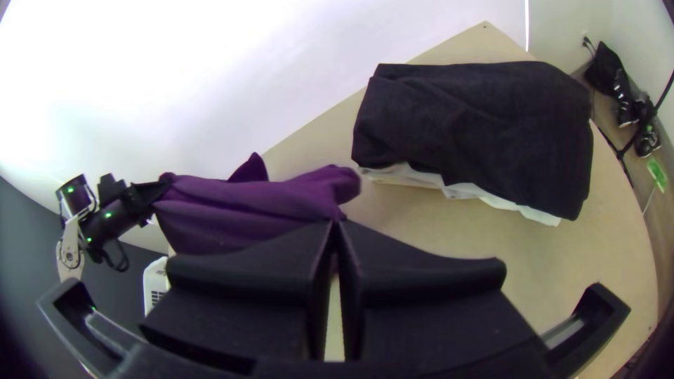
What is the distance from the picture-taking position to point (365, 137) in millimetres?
336

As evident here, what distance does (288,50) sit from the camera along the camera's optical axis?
0.518m

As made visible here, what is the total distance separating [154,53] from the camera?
40.3cm

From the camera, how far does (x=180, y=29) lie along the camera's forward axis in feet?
1.270

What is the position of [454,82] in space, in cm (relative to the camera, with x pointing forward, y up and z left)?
(26.3, 9.7, -14.5)

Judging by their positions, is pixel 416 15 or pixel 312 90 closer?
pixel 416 15

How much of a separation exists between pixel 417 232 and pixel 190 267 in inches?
13.37

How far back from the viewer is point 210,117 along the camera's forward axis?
603 mm

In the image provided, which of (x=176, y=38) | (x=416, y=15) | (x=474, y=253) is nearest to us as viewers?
(x=474, y=253)

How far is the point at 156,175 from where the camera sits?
711 mm

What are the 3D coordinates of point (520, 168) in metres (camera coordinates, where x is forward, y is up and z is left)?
(0.190, -0.008, -0.183)

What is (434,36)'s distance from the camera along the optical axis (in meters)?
0.559

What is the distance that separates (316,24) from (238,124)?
0.359 meters

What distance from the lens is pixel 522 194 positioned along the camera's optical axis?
19.2cm

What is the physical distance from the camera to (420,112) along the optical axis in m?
0.275

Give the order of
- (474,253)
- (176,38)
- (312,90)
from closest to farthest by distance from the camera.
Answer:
1. (474,253)
2. (176,38)
3. (312,90)

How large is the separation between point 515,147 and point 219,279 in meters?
0.261

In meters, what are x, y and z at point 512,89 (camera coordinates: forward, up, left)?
(0.207, 0.079, -0.194)

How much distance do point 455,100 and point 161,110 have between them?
686 millimetres

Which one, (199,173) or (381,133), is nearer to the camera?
(381,133)

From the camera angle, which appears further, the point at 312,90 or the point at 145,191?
the point at 312,90

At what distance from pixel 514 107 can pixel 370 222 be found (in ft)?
0.890
